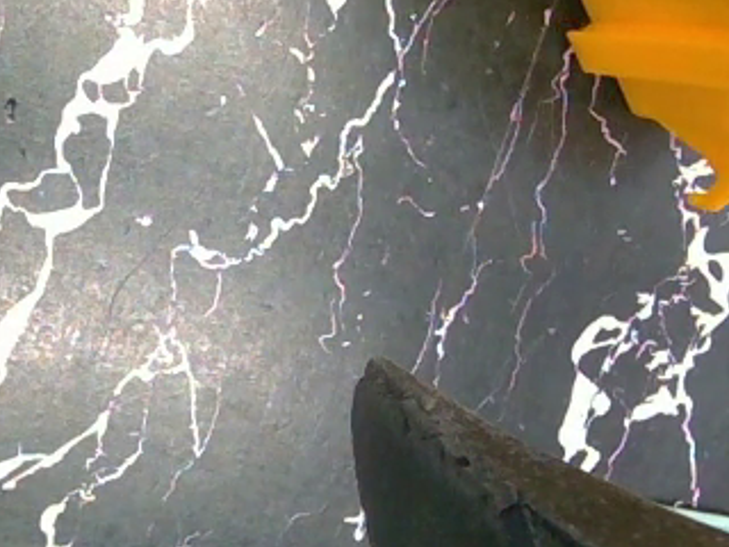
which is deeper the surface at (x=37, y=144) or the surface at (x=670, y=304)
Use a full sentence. As for the surface at (x=37, y=144) and the surface at (x=670, y=304), the farther away is the surface at (x=670, y=304).
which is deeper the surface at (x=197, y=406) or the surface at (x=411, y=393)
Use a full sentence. As for the surface at (x=197, y=406) and the surface at (x=411, y=393), the farther away is the surface at (x=197, y=406).
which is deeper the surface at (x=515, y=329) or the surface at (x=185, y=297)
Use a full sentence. As for the surface at (x=515, y=329) and the surface at (x=185, y=297), the farther away is the surface at (x=515, y=329).
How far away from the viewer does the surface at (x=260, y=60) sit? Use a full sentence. The surface at (x=260, y=60) has a depth from the camera of 10.7 inches.
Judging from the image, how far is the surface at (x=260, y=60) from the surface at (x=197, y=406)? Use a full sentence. The surface at (x=260, y=60) and the surface at (x=197, y=406) are 4.0 inches apart.
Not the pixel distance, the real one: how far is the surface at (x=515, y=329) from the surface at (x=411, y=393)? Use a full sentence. As the crow flies, the surface at (x=515, y=329) to the surface at (x=411, y=393) is 8.3 inches.
